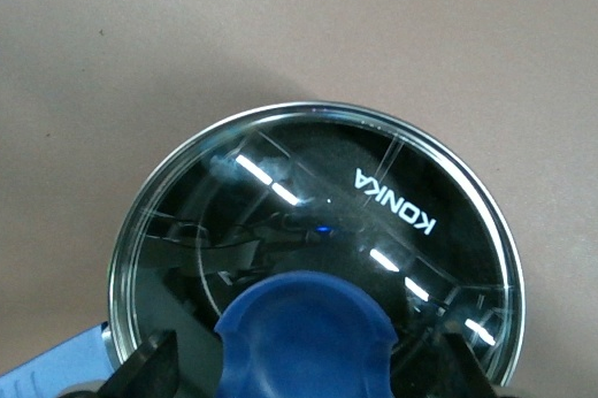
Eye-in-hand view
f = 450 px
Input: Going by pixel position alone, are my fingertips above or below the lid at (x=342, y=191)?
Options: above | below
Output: below
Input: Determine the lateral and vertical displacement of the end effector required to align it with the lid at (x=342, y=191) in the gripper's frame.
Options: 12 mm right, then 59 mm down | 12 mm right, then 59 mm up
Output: 12 mm right, then 59 mm up
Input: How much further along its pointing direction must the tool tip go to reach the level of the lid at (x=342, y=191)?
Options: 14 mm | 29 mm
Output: 29 mm
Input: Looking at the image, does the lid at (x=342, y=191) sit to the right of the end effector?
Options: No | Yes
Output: Yes
